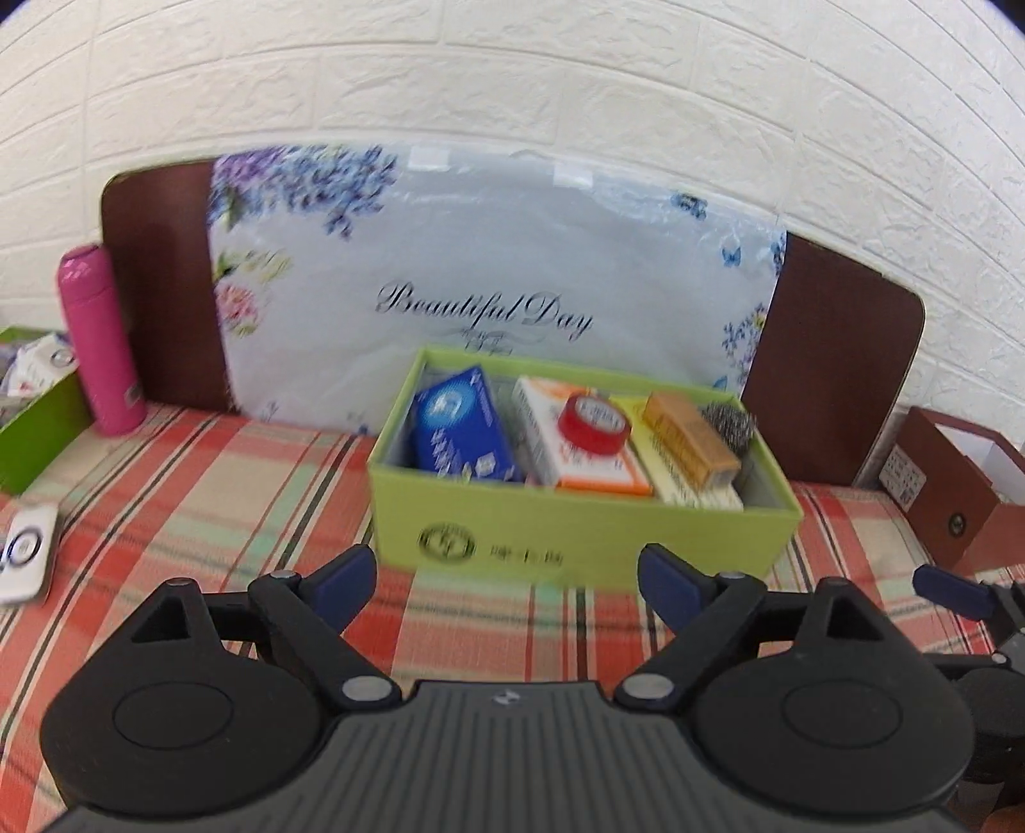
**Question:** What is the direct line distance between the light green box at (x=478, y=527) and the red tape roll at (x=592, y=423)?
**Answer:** Around 9.5 cm

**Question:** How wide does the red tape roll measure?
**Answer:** Around 4.5 cm

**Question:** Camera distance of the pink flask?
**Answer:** Around 33.7 cm

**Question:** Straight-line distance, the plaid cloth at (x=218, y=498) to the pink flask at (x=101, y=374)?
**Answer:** Around 19.9 cm

